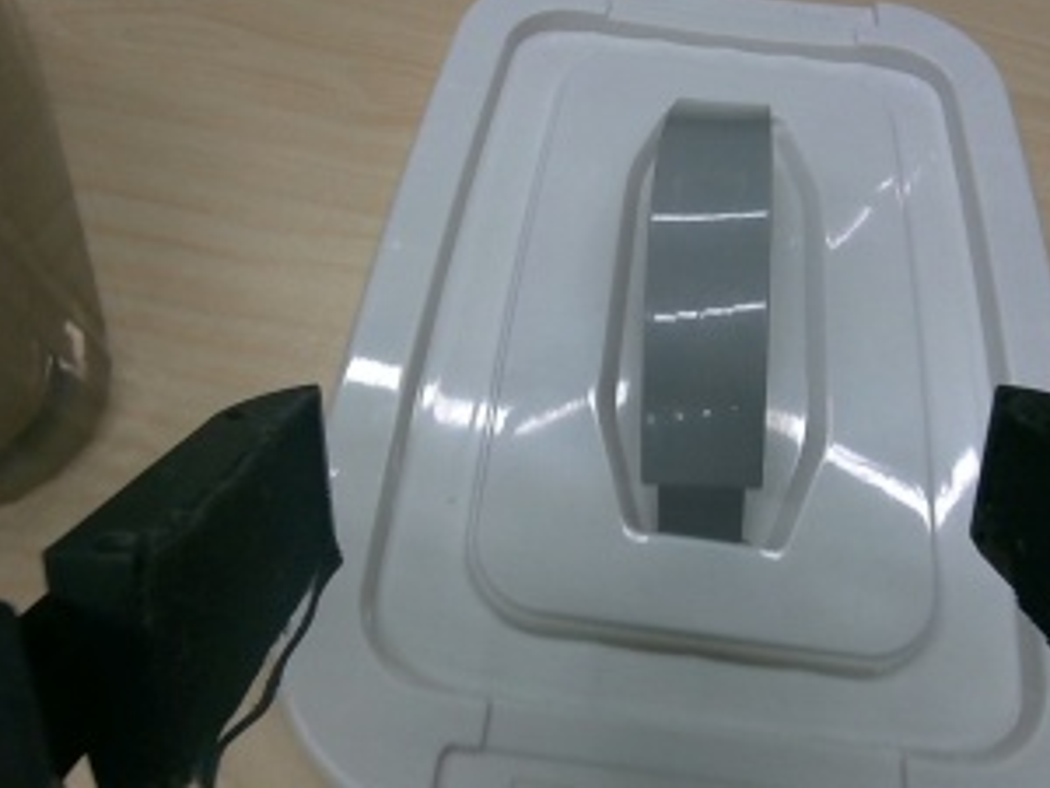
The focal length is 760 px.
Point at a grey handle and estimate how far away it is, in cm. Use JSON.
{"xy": [705, 323], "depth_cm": 14.8}
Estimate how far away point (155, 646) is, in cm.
6.1
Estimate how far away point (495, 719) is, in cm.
14.3
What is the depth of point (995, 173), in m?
0.224
